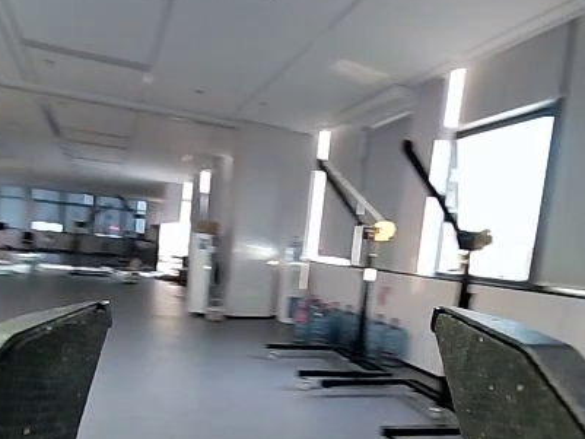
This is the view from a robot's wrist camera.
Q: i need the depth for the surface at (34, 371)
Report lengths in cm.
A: around 6.7 cm
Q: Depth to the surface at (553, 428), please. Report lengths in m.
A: around 0.058 m
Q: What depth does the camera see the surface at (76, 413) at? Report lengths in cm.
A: around 8.1 cm
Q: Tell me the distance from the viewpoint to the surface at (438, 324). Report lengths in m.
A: around 0.099 m
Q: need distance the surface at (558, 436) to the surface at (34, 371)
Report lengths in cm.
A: around 7.7 cm
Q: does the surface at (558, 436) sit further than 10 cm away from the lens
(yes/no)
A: no
